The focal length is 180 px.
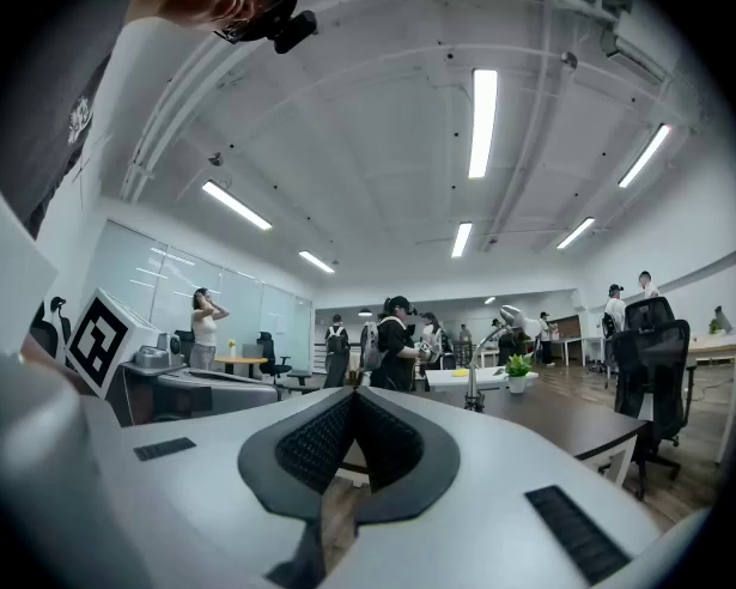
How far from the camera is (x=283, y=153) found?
82.21 inches

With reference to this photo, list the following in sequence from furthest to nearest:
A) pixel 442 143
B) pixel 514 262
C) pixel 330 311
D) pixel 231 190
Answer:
pixel 330 311, pixel 514 262, pixel 231 190, pixel 442 143

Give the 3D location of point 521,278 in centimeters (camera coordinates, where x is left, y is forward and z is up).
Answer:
(-390.8, 384.5, 41.4)

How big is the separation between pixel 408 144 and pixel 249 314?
4.015 metres

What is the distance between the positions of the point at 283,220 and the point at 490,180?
395.1 centimetres

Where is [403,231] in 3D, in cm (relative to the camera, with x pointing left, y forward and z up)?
(-83.8, 405.0, 146.1)

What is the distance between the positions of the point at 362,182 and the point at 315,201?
98.8 centimetres

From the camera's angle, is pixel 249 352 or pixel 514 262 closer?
pixel 249 352

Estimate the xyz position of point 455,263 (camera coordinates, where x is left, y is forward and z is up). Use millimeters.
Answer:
(-2295, 4478, 801)

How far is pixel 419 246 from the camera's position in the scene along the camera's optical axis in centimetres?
456.7

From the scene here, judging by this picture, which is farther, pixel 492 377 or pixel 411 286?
pixel 411 286

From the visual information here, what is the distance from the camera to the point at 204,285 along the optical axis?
95.07 inches

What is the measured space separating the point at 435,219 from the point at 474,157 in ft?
7.127

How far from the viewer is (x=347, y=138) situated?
196.3cm

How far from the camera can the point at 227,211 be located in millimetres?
2759

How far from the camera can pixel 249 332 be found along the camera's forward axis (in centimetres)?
317.7

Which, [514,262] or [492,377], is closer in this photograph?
[492,377]

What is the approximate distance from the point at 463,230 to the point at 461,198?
32.73 inches

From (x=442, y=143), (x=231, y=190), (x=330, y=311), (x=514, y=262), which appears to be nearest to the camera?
(x=442, y=143)

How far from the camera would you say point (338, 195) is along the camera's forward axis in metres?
3.017

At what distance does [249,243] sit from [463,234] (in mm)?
4131

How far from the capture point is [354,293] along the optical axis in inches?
202.17

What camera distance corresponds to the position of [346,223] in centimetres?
379.5
